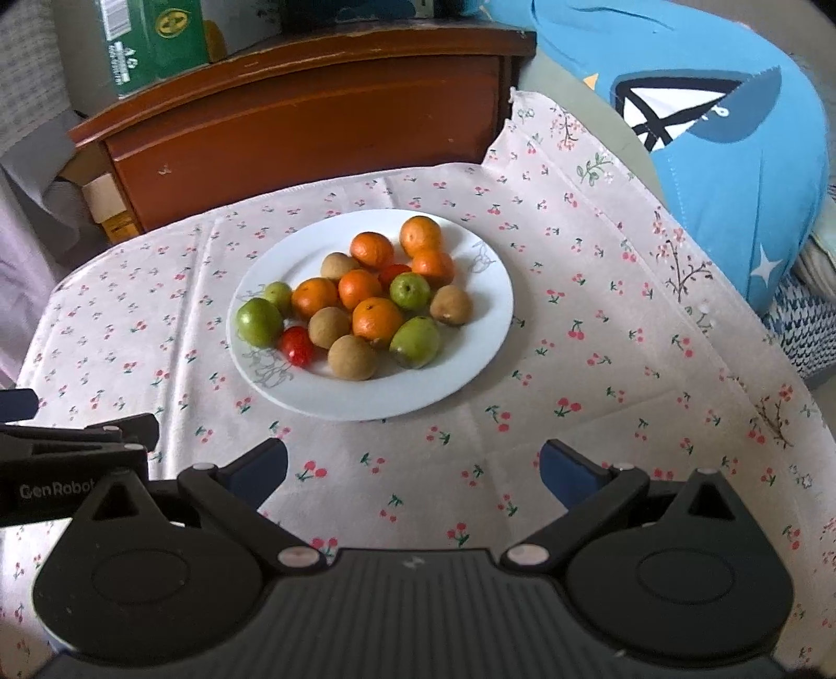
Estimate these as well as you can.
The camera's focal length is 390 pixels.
the white plate seen at (396, 390) range from camera (cm)	22.7
the fruit seen at (352, 359) physical width (cm)	3.0
measured distance the white plate seen at (396, 390) to the fruit seen at (352, 359) (cm)	3.1
